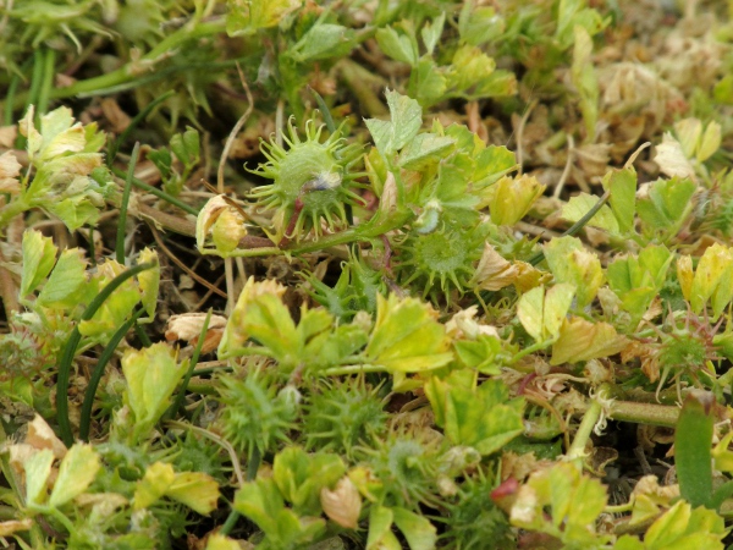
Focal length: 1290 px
Q: What depth would a depth sensor at the camera report for the yellowing leaf seen at (150, 381)? Use centimetres. Number only.
A: 7.6
